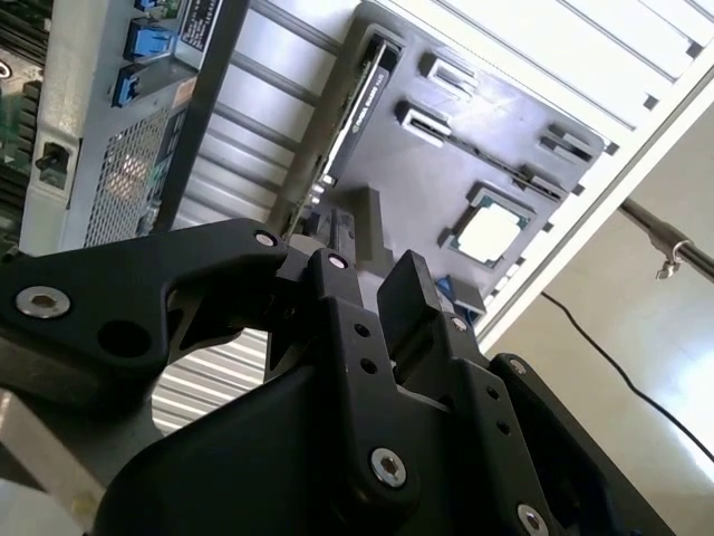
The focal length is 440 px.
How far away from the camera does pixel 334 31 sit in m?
0.308

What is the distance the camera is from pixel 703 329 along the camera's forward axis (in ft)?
5.111

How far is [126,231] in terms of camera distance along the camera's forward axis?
0.993ft

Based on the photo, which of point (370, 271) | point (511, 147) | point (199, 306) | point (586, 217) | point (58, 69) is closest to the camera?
point (199, 306)

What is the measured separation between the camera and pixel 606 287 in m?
1.432

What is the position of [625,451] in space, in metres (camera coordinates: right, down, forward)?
(1.180, 0.808, 1.913)

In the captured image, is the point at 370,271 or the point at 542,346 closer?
the point at 370,271

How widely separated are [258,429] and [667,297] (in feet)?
5.788

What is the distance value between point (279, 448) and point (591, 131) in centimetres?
36.2

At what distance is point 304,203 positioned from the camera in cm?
28.9

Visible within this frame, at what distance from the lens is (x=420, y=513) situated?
64 mm

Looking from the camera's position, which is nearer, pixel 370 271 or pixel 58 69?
pixel 58 69

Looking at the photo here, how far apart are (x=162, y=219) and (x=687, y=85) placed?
1.377ft

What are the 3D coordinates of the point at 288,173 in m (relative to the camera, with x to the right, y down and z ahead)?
(-0.055, -0.076, 0.358)

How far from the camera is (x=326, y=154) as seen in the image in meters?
0.273

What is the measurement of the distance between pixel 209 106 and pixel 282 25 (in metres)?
0.077

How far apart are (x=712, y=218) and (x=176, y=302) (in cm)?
165.7

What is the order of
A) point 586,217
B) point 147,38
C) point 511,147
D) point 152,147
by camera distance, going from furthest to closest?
point 586,217 > point 511,147 > point 152,147 > point 147,38

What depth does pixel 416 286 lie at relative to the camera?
5.20 inches

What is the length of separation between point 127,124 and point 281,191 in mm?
157

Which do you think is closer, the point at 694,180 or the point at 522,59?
the point at 522,59

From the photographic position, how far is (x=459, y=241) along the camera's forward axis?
372 mm

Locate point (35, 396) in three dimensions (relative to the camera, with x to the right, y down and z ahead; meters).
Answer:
(-0.045, 0.018, 0.061)
